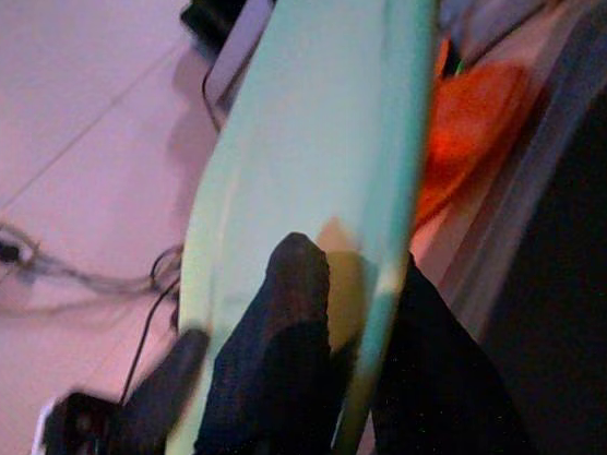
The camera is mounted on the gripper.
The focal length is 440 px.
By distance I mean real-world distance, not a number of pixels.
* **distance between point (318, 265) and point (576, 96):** 26.7 cm
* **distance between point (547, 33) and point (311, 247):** 36.8 cm
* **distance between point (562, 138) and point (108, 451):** 29.7 cm
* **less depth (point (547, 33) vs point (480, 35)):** point (547, 33)
